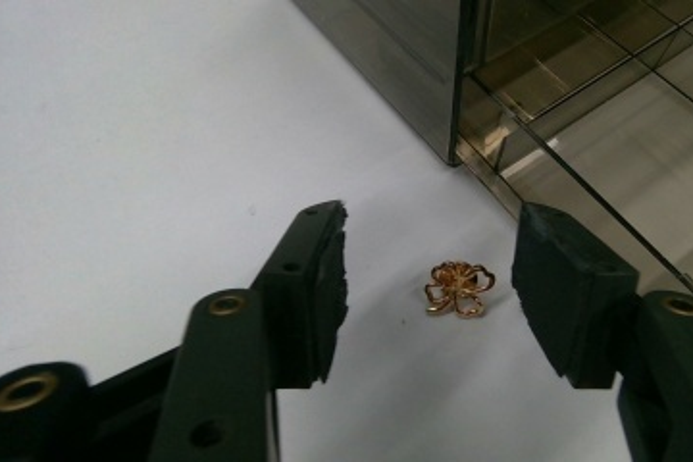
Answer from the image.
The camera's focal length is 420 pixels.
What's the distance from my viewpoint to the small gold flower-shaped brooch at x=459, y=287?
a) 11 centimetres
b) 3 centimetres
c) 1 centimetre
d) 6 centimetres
a
